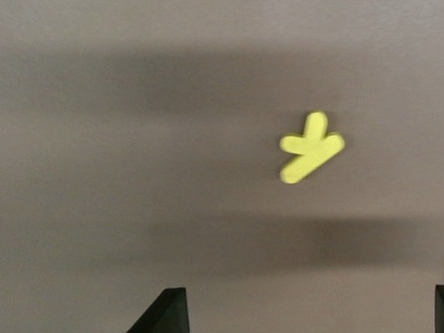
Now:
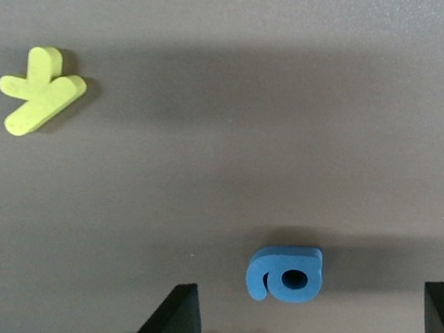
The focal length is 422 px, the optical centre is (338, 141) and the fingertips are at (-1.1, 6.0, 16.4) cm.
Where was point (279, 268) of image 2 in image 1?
out of view
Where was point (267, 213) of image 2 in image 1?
out of view
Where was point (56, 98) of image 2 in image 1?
[325, 152]
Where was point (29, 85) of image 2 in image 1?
[306, 142]
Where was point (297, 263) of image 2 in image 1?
out of view
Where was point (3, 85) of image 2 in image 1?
[285, 143]
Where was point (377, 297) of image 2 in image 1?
out of view
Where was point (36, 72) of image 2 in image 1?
[313, 132]
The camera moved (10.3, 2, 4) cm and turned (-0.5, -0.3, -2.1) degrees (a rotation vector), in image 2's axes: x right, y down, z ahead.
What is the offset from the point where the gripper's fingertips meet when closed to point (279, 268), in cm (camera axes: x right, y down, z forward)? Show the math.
Match in image 1: out of view, so can't triangulate
Depth: about 17.9 cm
Right of the camera = (x - centre x) * depth / focal length = (279 - 338) * 17.9 / 422 = -2.5 cm
Down from the camera = (y - centre y) * depth / focal length = (268 - 141) * 17.9 / 422 = 5.4 cm
From the fingertips = (right, down, depth) - fingertips = (-2.5, 5.4, 17.9) - (-1.1, 6.0, 16.4) = (-1.4, -0.6, 1.5) cm
Is that point where the fingertips would close? no
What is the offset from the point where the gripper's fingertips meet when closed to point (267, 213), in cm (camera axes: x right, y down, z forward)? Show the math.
Match in image 1: out of view, so can't triangulate
Depth: about 18.1 cm
Right of the camera = (x - centre x) * depth / focal length = (267 - 338) * 18.1 / 422 = -3.0 cm
Down from the camera = (y - centre y) * depth / focal length = (213 - 141) * 18.1 / 422 = 3.1 cm
From the fingertips = (right, down, depth) - fingertips = (-3.0, 3.1, 18.1) - (-1.1, 6.0, 16.4) = (-1.9, -2.9, 1.7) cm
Is that point where the fingertips would close? no
